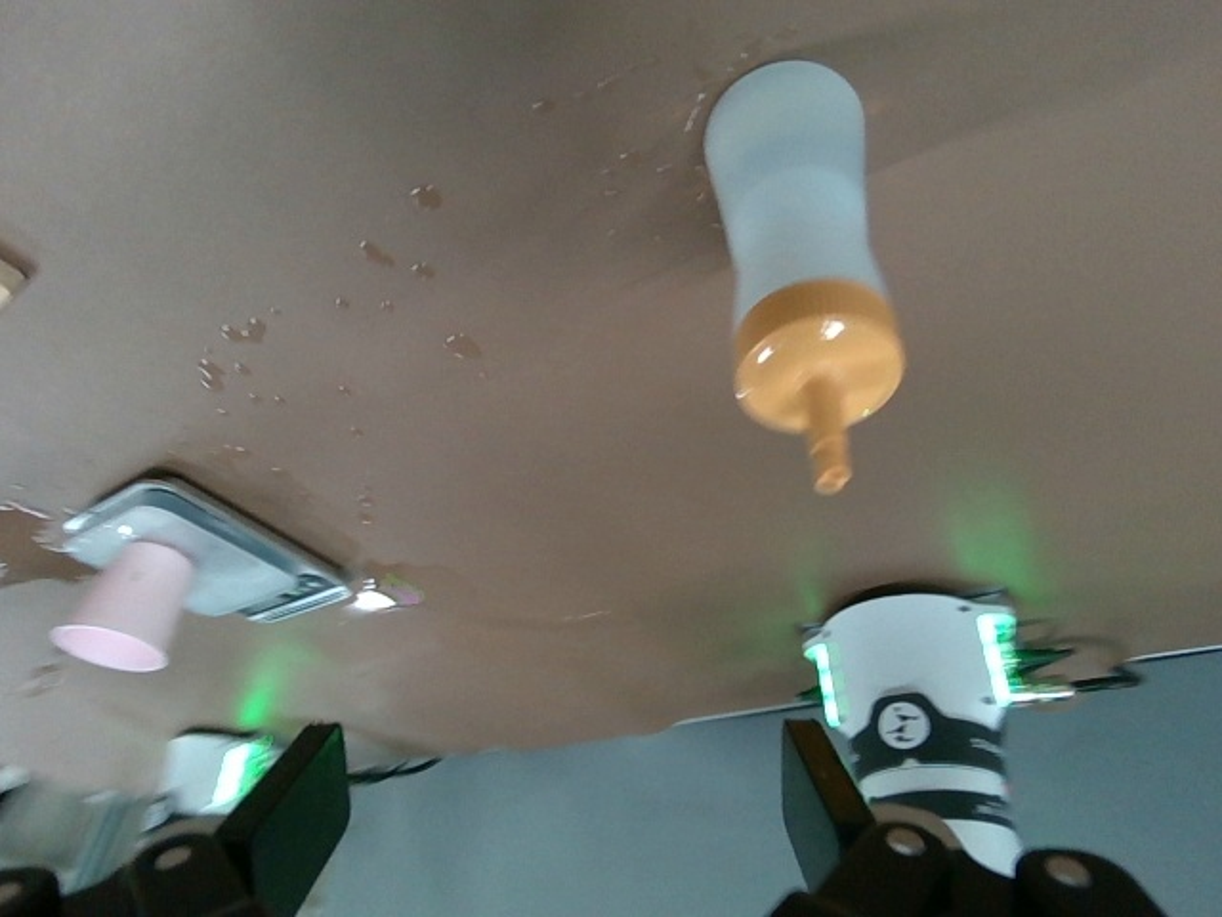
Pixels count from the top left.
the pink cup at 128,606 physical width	73 mm
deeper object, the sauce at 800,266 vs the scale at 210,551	the scale
